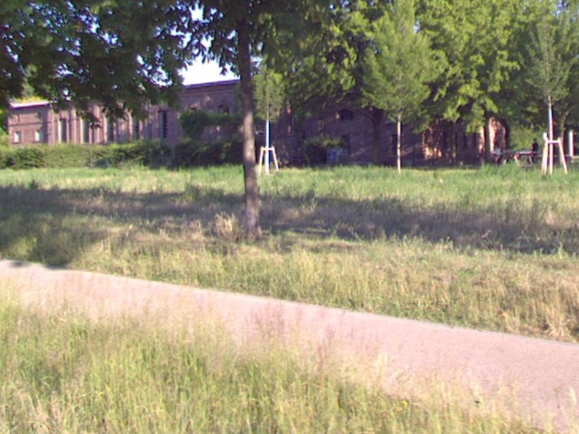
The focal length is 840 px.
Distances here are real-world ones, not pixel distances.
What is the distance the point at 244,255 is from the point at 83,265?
1.95 metres

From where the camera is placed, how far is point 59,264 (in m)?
9.69

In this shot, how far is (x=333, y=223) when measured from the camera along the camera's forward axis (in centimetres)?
1142

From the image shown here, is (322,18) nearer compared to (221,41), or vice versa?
(322,18)

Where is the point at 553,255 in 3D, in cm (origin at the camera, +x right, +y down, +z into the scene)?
(244, 35, 768)

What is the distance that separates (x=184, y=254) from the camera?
909cm

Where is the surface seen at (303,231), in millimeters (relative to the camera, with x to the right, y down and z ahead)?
(185, 166, 10274)

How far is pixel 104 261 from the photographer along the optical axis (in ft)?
31.6

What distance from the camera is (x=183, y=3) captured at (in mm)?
11557

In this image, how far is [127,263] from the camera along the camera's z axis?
31.4 feet

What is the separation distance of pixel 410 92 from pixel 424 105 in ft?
12.9

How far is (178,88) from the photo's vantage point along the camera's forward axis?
711 inches

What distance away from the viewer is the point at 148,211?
1511cm

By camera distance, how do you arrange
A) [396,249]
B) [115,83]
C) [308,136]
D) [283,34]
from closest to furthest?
[396,249] < [283,34] < [115,83] < [308,136]

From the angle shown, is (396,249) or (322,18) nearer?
(396,249)

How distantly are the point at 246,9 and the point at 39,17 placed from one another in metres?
5.16

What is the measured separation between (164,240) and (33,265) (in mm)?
1442

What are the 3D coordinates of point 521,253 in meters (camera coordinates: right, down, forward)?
(2.23, 0.34, 7.98)

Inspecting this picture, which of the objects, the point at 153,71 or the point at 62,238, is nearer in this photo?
the point at 62,238

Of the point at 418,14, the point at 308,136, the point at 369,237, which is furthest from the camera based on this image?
the point at 308,136

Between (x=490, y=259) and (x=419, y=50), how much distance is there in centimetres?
2608

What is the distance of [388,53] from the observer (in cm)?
3248

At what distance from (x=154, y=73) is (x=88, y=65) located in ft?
4.92
